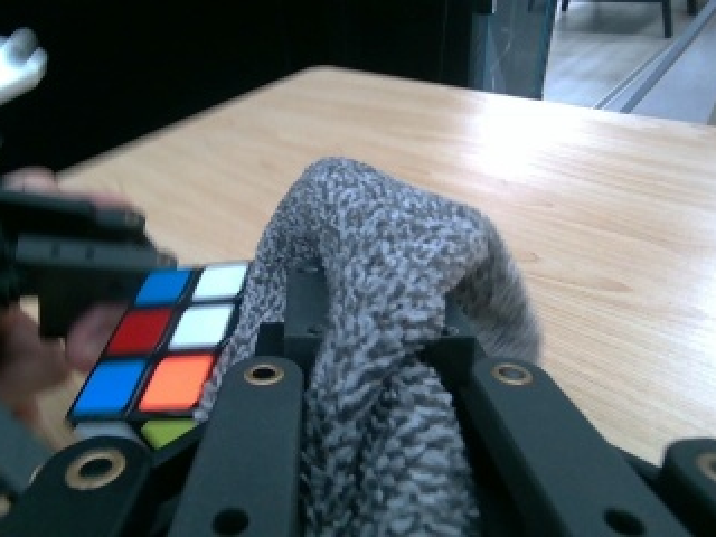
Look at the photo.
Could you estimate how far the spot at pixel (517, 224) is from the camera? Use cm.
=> Approx. 33.5 centimeters.
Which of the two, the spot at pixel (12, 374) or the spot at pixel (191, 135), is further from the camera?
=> The spot at pixel (191, 135).
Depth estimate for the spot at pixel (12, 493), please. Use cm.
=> Approx. 10.5 centimeters.
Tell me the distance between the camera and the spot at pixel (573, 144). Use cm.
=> Approx. 42.3 centimeters.
